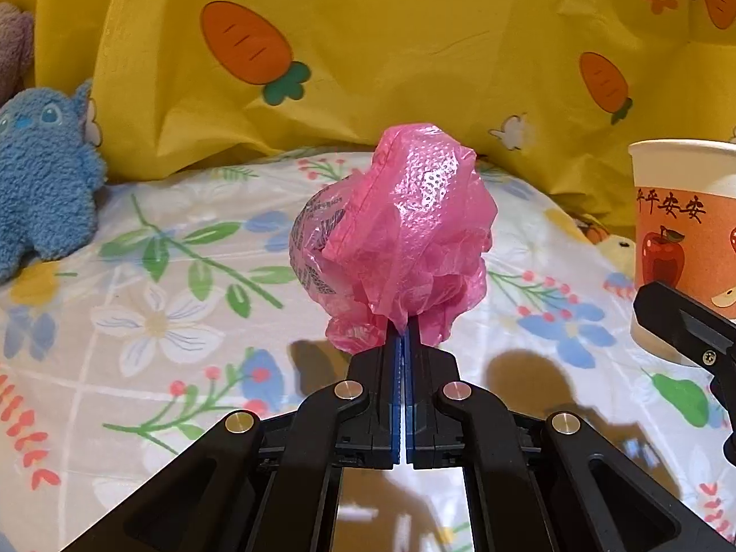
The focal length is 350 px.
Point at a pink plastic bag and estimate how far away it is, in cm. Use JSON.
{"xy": [393, 243], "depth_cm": 9.3}
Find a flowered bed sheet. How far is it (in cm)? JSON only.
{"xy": [208, 289], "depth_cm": 24.0}
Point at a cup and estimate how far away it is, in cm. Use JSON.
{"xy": [691, 207], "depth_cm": 8.7}
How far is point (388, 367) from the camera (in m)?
0.089
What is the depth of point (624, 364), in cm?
25.3
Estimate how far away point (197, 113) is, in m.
0.321
